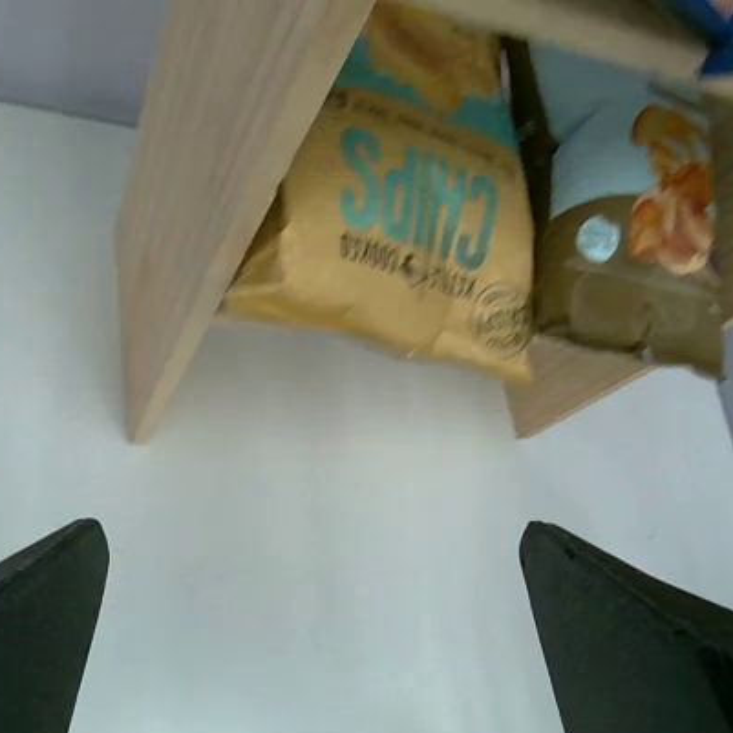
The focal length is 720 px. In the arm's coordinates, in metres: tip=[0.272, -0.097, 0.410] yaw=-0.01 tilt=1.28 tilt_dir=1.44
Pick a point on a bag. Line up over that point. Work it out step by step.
Bag: at (392, 242)
Going straight down, the gripper lands at: (103, 676)
Offset right in the picture ≈ 0.090 m
Offset up in the picture ≈ 0.201 m
Picture right, in the arm's axes = (cos(yaw), sin(yaw)) = (cos(-0.01), sin(-0.01)) = (1.000, -0.010)
Picture up, in the arm's axes = (-sin(yaw), cos(yaw)) = (0.010, 1.000)
Move = offset right × picture right + offset up × picture up = 0.090 × (1.000, -0.010) + 0.201 × (0.010, 1.000) = (0.092, 0.200) m
Goal = tip + move = (0.272, -0.097) + (0.092, 0.200) = (0.364, 0.103) m
Length of the move = √(0.092² + 0.200²) = 0.220 m
Lined up before moving (within 0.02 m)? 0.220 ≥ 0.02, so no
